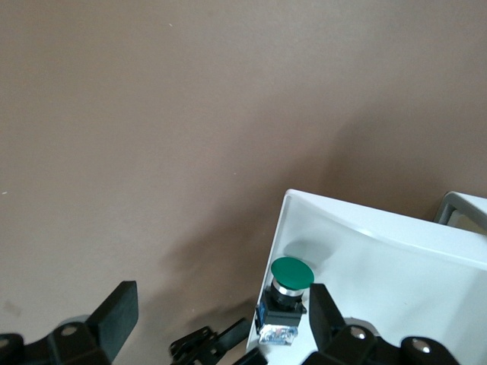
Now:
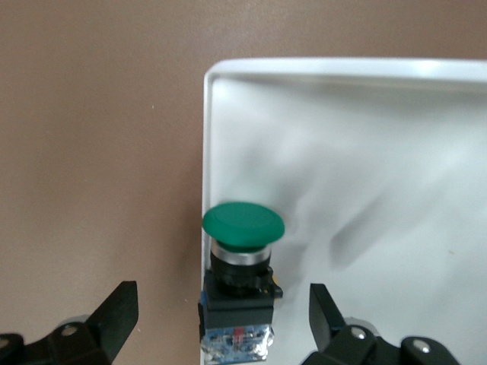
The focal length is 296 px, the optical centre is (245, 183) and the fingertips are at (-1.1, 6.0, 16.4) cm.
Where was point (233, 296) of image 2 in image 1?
[281, 310]
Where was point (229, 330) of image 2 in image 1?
[274, 326]
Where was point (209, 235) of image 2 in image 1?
[272, 274]
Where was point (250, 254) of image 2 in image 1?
[293, 291]
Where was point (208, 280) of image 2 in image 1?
[267, 298]
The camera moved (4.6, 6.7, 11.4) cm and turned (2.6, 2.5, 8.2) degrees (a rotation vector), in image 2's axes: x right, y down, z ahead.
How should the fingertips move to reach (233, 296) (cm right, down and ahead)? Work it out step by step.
Match in image 1: (281, 310)
Lens distortion: small
With the camera's turn undone = (281, 310) rotated by (-2.6, -2.5, -8.2) degrees = (288, 320)
Disparity in x = 288 - 233 = 55 px
Pixels from centre = 288 - 245 = 43 px
Depth = (focal length × move right - pixels from centre × move ahead) / disparity = (296 × 4.6 - 43 × 11.4) / 55 = (1361.6 - 490.2) / 55 = 871.4 / 55 = 15.8 cm
Right of the camera = (x - centre x) × depth / focal length = (233 - 245) × 15.8 / 296 = -0.6 cm
Down from the camera = (y - centre y) × depth / focal length = (296 - 183) × 15.8 / 296 = 6.0 cm
From the fingertips = (right, down, depth) - fingertips = (-0.6, 6.0, 15.8) - (-1.1, 6.0, 16.4) = (0.5, 0.0, -0.6) cm
Would closing now pinch that exact spot? yes
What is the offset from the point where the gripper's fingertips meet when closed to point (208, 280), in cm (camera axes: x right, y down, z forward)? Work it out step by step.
Match in image 1: (267, 298)
Lens distortion: small
With the camera's turn undone = (267, 298) rotated by (-2.6, -2.5, -8.2) degrees = (272, 310)
Disparity in x = 272 - 208 = 64 px
Pixels from centre = 272 - 245 = 27 px
Depth = (focal length × move right - pixels from centre × move ahead) / disparity = (296 × 4.6 - 27 × 11.4) / 64 = (1361.6 - 307.8) / 64 = 1053.8 / 64 = 16.5 cm
Right of the camera = (x - centre x) × depth / focal length = (208 - 245) × 16.5 / 296 = -2.1 cm
Down from the camera = (y - centre y) × depth / focal length = (280 - 183) × 16.5 / 296 = 5.4 cm
From the fingertips = (right, down, depth) - fingertips = (-2.1, 5.4, 16.5) - (-1.1, 6.0, 16.4) = (-1.0, -0.6, 0.1) cm
Would closing now pinch that exact spot? yes
